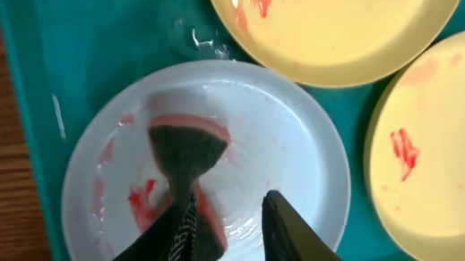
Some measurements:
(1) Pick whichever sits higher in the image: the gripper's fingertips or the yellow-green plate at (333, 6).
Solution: the yellow-green plate at (333, 6)
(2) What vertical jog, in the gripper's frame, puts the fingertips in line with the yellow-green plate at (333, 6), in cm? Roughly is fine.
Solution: up by 4 cm
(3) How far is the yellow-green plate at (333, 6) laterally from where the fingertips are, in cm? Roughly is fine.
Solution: right by 7 cm
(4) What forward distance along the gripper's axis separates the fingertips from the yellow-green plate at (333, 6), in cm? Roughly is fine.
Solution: 14 cm
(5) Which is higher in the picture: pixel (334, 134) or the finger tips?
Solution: pixel (334, 134)
